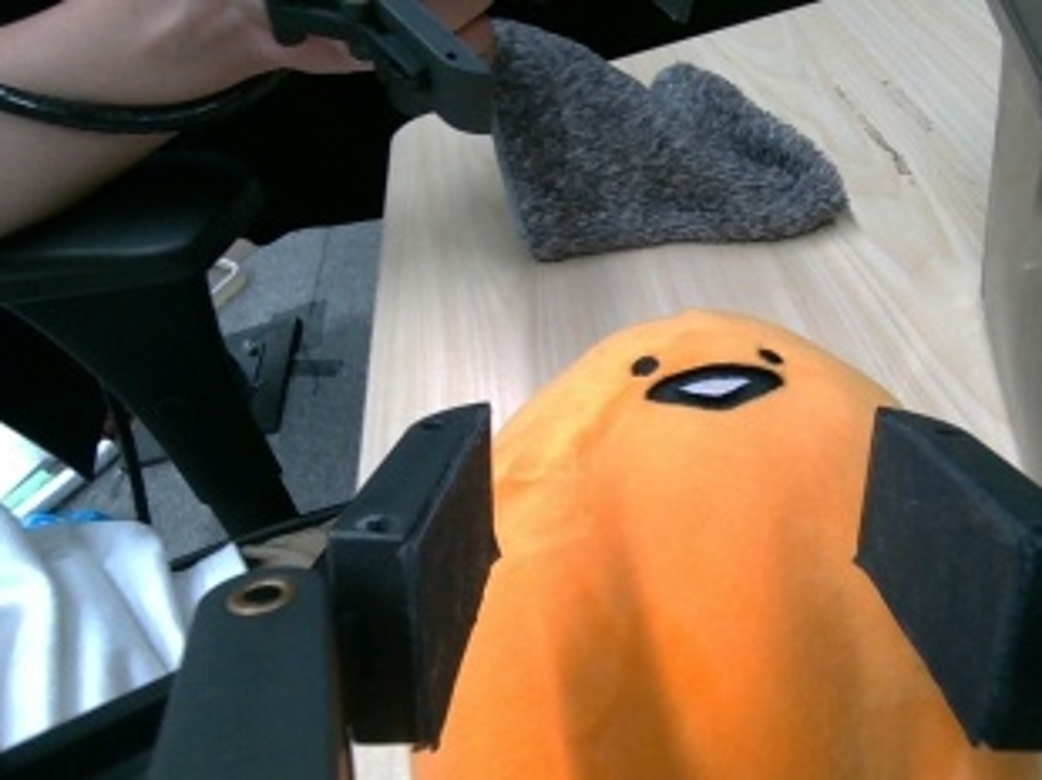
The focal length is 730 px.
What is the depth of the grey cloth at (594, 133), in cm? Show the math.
True size ≈ 12.7 cm
Edges: (495, 143), (773, 117)
Size in pixels = √((773 - 495)² + (143 - 117)²) = 279 px
Depth = focal length · true size / size in pixels = 730 · 12.7 / 279 = 33.2 cm
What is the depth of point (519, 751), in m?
0.116
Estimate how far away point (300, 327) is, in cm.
148.9
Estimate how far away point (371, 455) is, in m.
0.297
